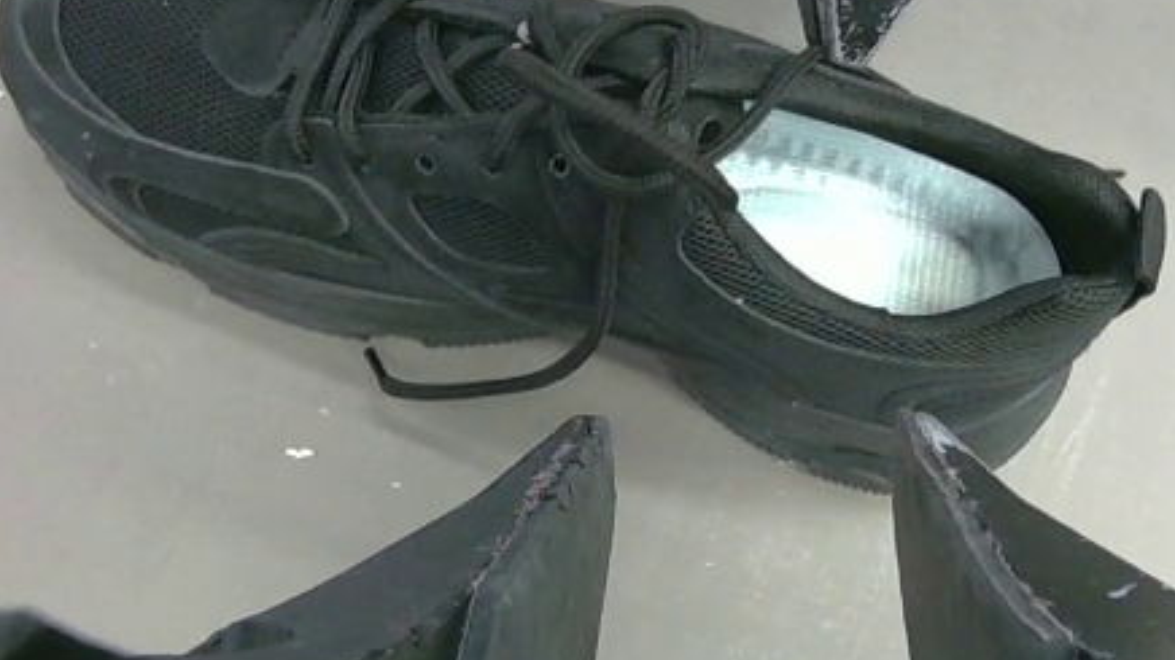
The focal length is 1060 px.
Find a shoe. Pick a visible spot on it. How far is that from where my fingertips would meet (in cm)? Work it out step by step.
Where the fingertips would meet: pixel (748, 441), depth: about 14.9 cm
Shoe: pixel (370, 141), depth: about 21.9 cm
Ahead = object depth - fingertip depth = 21.9 - 14.9 = 7.0 cm
Right of the fingertips: about -7.8 cm
Down from the fingertips: about -5.3 cm
Distance = sqrt(ahead^2 + right^2 + down^2) = sqrt(7.0^2 + (-7.8)^2 + (-5.3)^2) = 11.7 cm
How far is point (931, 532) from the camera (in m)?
0.119
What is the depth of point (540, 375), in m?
0.275
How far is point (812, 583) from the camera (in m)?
0.297
